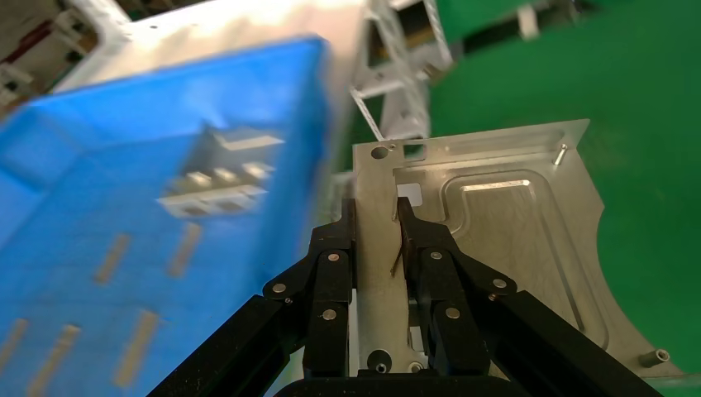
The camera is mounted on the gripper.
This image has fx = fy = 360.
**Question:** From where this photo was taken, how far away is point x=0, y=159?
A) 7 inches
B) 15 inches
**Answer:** B

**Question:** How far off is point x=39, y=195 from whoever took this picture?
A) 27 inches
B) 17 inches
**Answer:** B

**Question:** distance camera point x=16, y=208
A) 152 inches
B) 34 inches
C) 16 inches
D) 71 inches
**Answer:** C

